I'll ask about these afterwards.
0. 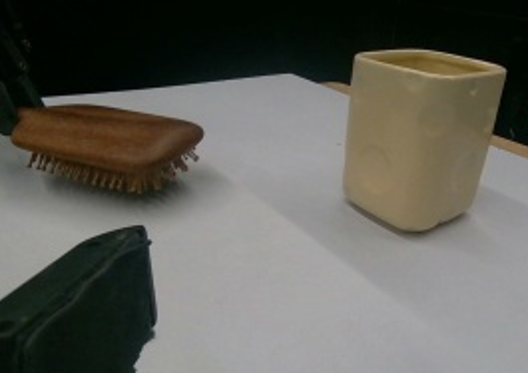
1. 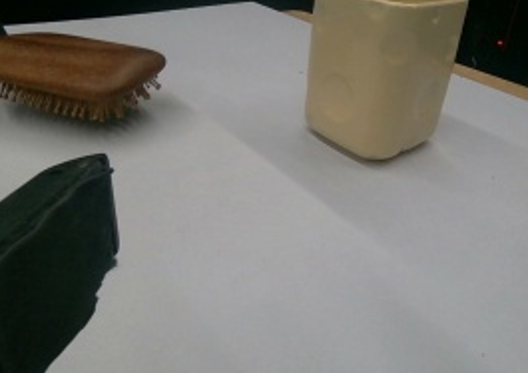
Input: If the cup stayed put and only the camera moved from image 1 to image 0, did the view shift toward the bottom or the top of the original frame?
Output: The top
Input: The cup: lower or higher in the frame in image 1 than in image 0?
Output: Higher
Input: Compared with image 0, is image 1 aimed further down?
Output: Yes
